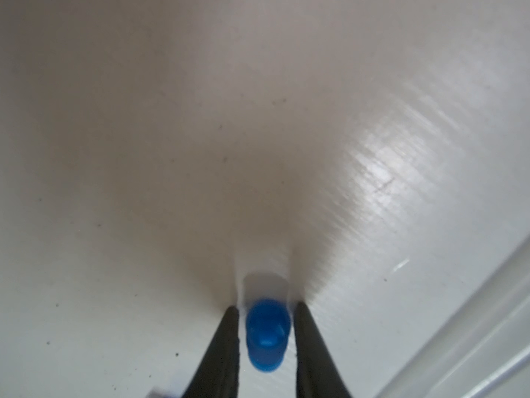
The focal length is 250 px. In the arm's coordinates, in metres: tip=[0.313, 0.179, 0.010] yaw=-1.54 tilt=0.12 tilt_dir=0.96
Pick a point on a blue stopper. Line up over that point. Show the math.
Blue stopper: at (269, 317)
Spot straight below the gripper: (265, 316)
Offset right in the picture: about 0.001 m
Offset up in the picture: about 0.007 m
Picture right, in the arm's axes = (cos(yaw), sin(yaw)) = (cos(-1.54), sin(-1.54)) = (0.031, -1.000)
Picture up, in the arm's axes = (-sin(yaw), cos(yaw)) = (1.000, 0.031)
Move = offset right * picture right + offset up * picture up = 0.001 * (0.031, -1.000) + 0.007 * (1.000, 0.031) = (0.007, -0.001) m
Goal = tip + move = (0.313, 0.179) + (0.007, -0.001) = (0.320, 0.178) m
Length of the move = sqrt(0.007^2 + (-0.001)^2) = 0.007 m
Lined up to begin with (within 0.02 m)? 0.007 < 0.02, so yes
